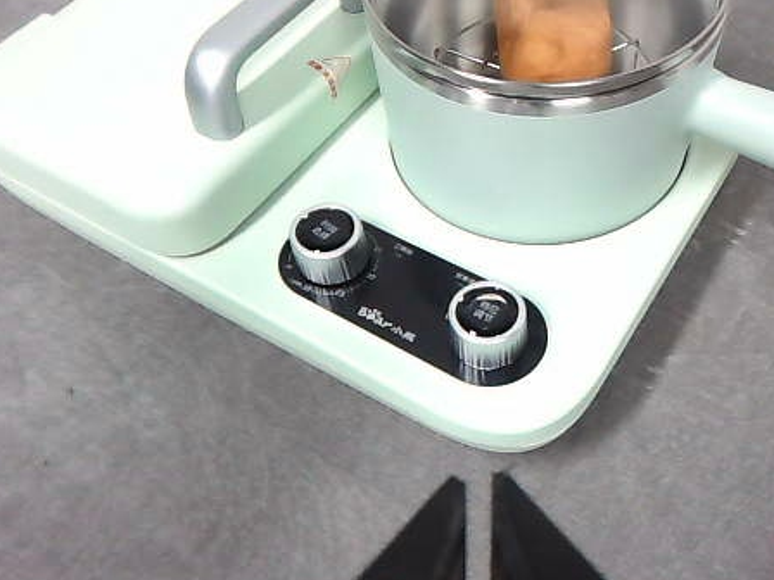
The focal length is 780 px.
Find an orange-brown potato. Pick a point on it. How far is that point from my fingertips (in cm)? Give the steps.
Where the fingertips would meet: at (481, 501), depth ~ 12.3 cm
Orange-brown potato: at (555, 28), depth ~ 33.3 cm
Forward = object depth - fingertip depth = 33.3 - 12.3 = 21.0 cm
Right of the fingertips ~ 3.3 cm
Down from the fingertips ~ -15.2 cm
Distance = sqrt(forward**2 + right**2 + down**2) = sqrt(21.0**2 + 3.3**2 + (-15.2)**2) = 26.1 cm
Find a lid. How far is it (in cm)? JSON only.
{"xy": [75, 109], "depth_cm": 38.1}
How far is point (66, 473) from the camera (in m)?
0.370
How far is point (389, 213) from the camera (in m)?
0.383
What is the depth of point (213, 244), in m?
0.368
